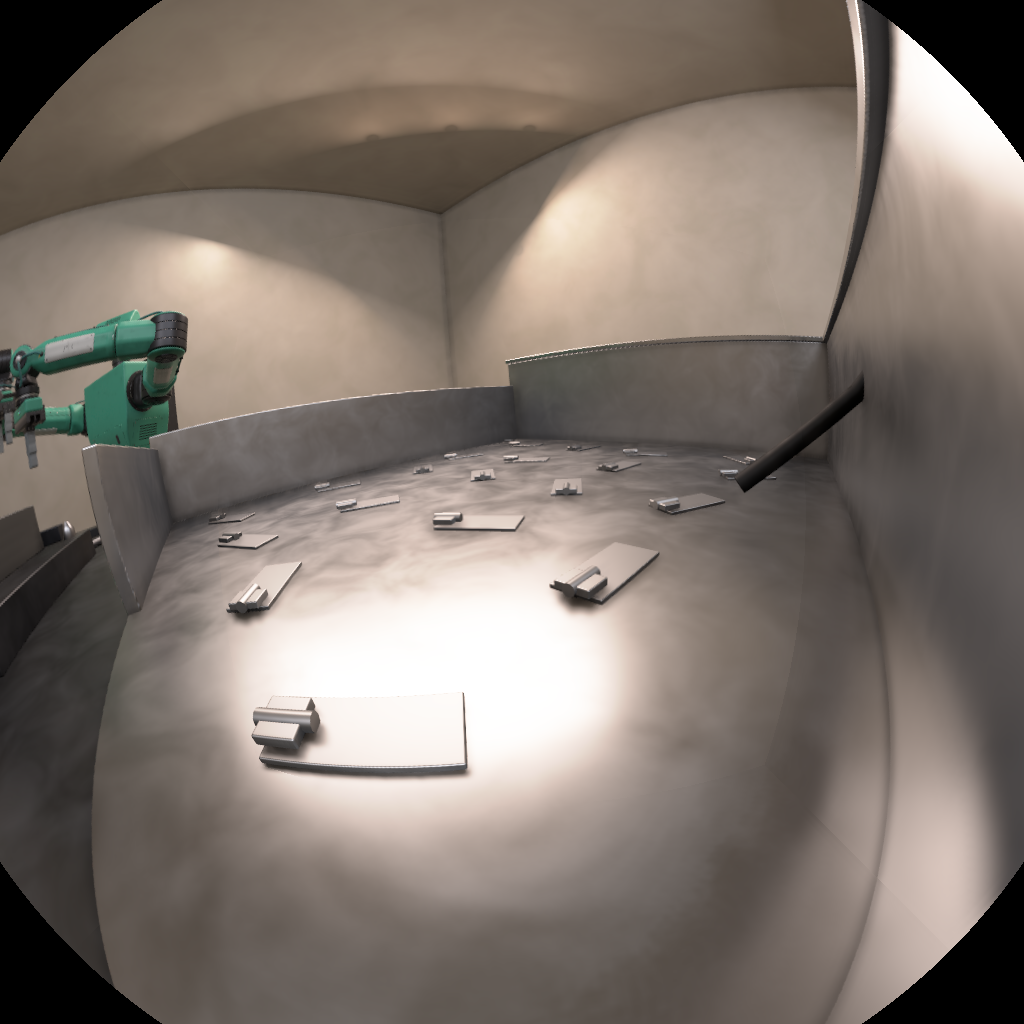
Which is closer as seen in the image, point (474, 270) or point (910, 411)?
point (910, 411)

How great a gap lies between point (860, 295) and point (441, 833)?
14.63 inches

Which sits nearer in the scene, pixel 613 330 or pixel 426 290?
pixel 613 330

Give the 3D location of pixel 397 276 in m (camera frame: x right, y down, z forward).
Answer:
(-0.864, -1.778, 2.346)

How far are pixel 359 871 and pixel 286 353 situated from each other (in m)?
2.556

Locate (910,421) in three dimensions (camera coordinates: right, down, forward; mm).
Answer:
(175, -40, 93)

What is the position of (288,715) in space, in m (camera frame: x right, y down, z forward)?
(-0.074, 0.068, 0.096)

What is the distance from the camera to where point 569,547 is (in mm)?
247

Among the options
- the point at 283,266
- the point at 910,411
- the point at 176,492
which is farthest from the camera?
the point at 283,266

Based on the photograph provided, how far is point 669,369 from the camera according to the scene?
0.666 meters

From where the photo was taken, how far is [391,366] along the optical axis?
248.2 centimetres

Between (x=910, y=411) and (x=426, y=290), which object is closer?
(x=910, y=411)

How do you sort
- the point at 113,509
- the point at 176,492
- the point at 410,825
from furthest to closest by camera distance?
the point at 176,492 > the point at 113,509 > the point at 410,825

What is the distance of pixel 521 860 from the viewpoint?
61mm

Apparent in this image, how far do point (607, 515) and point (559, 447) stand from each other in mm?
475

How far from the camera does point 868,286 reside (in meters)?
0.128

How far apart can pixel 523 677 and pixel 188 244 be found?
279.3 cm

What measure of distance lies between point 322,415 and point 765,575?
69.4cm

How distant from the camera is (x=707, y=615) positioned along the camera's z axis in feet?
0.497

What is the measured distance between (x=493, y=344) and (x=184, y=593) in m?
2.619

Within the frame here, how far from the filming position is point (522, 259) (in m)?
2.105

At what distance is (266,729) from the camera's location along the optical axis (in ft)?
0.295

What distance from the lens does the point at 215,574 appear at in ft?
0.770
